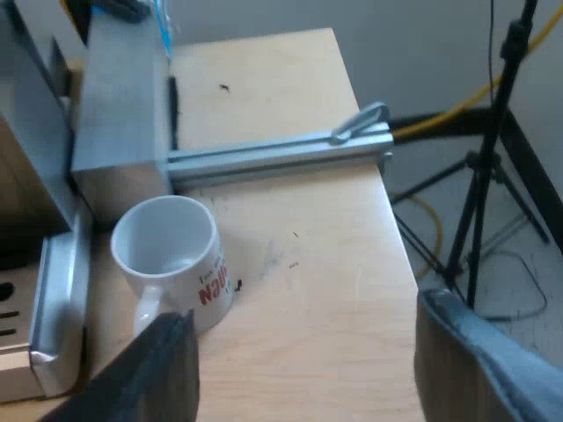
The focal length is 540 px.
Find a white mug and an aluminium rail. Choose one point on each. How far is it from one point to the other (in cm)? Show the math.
White mug: pixel (204, 284), depth ≈ 43.0 cm
Aluminium rail: pixel (281, 154), depth ≈ 56.6 cm
Gap across the image ≈ 13.5 cm
Depth gap = 56.6 - 43.0 = 13.6 cm
Distance = √(gap across the image² + depth gap²) = √(13.5² + 13.6²) = 19.2 cm
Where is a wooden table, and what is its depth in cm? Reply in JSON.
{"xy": [325, 265], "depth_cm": 51.3}
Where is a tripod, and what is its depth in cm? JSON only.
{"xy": [479, 185], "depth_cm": 105.9}
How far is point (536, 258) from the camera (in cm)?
143.3
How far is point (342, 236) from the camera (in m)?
0.533
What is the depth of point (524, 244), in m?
1.465
